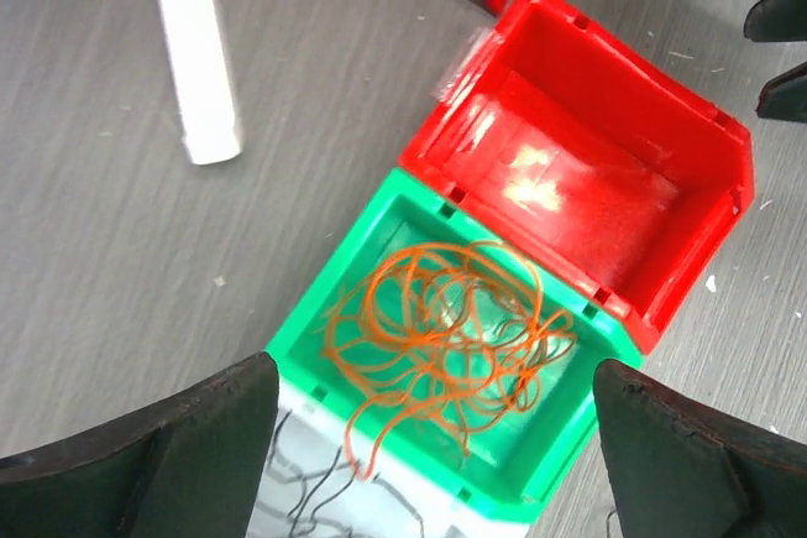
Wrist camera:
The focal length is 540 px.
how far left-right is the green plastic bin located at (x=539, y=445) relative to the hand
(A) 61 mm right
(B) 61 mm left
A
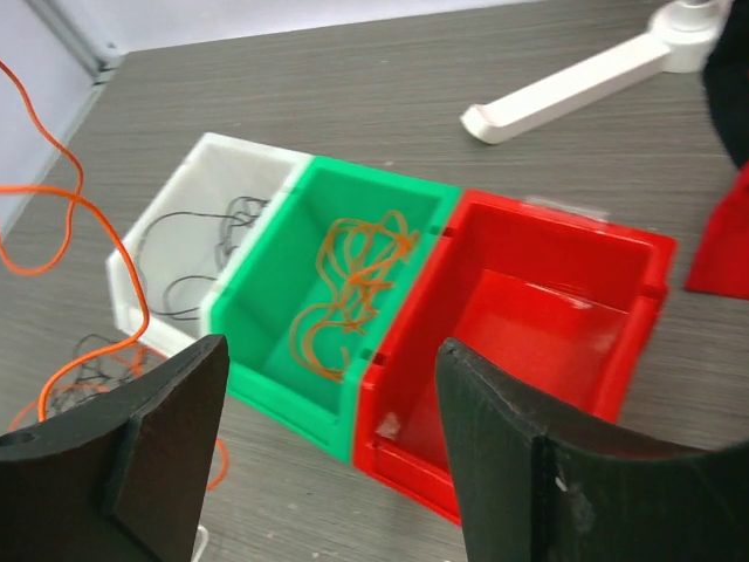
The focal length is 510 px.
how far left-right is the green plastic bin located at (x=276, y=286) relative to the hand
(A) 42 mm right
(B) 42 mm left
B
